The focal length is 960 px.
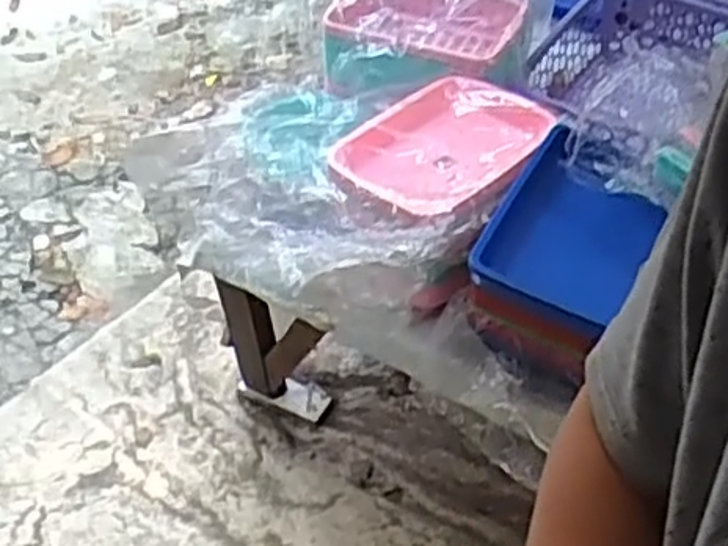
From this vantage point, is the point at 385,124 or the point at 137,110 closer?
the point at 385,124

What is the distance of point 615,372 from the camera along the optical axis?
422mm

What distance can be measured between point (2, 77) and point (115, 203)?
62.0 cm

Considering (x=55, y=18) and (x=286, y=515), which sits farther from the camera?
(x=55, y=18)

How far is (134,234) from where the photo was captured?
6.803 feet

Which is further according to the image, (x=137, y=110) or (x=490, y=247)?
(x=137, y=110)

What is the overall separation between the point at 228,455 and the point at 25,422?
0.378 m

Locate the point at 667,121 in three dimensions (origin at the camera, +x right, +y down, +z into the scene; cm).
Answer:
(40.2, -20.1, 125.3)

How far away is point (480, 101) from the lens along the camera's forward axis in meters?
1.388

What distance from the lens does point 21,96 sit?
241.1 cm

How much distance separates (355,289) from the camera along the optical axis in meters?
1.273

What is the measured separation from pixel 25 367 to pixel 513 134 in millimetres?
1075

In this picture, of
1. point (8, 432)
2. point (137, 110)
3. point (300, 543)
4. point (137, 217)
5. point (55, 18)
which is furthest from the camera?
point (55, 18)

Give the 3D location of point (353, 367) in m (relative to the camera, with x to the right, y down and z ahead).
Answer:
(-0.019, 0.181, 1.837)

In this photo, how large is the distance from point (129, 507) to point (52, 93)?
1209mm

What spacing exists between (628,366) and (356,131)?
97.1 cm

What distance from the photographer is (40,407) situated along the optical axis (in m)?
1.774

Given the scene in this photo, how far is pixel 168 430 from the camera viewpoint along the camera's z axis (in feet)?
5.703

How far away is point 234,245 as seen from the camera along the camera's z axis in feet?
4.355

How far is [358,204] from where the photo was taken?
125.8 centimetres

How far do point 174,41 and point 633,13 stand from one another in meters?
1.298

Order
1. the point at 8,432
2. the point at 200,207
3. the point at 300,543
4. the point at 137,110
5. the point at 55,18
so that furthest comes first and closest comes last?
1. the point at 55,18
2. the point at 137,110
3. the point at 8,432
4. the point at 300,543
5. the point at 200,207

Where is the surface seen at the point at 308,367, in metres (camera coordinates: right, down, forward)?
(-0.104, 0.178, 1.807)
